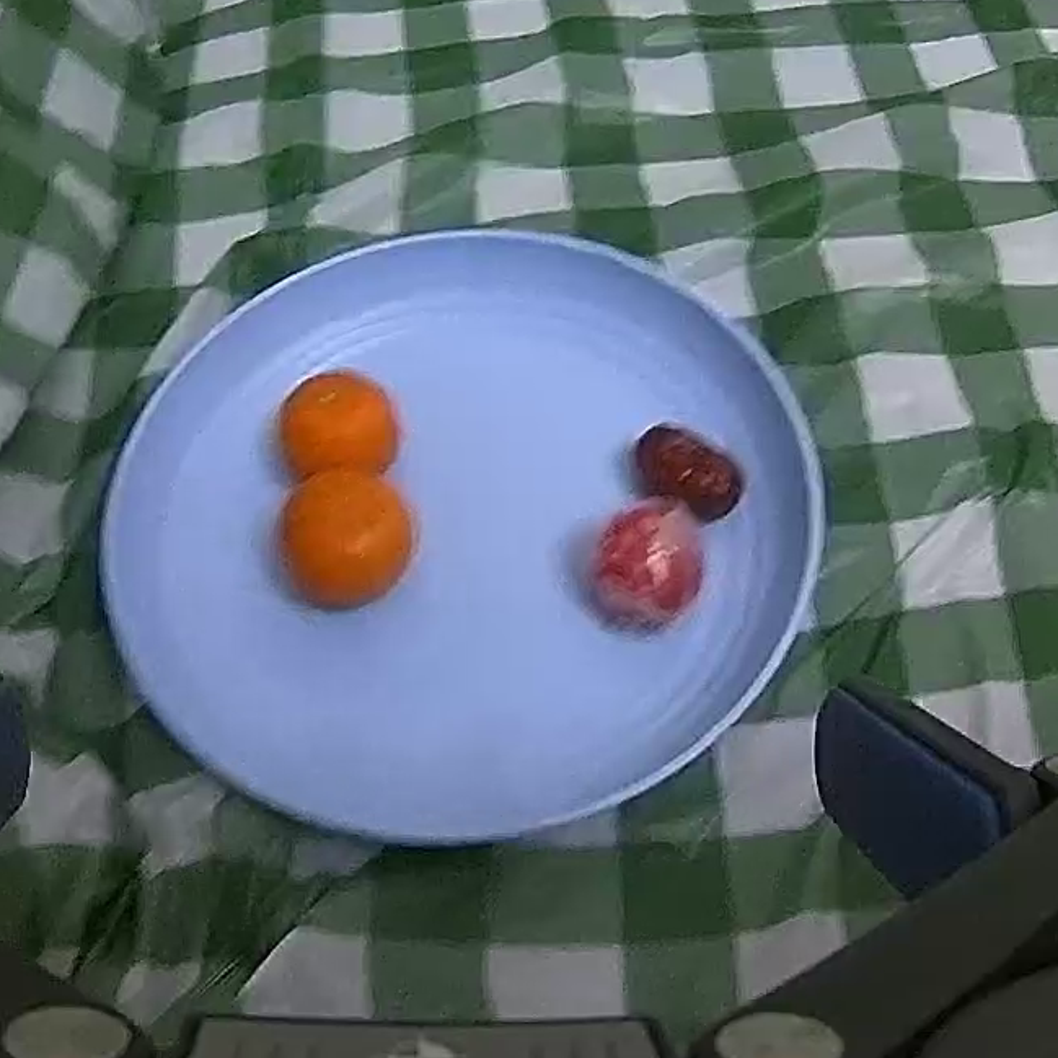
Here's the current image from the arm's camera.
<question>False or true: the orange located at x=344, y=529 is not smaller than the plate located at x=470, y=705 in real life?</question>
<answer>false</answer>
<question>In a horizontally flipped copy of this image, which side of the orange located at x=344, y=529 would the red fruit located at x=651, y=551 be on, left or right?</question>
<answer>left</answer>
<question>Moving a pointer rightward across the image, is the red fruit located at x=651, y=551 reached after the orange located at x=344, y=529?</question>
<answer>yes</answer>
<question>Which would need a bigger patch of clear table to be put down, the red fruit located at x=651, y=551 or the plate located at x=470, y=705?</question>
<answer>the plate</answer>
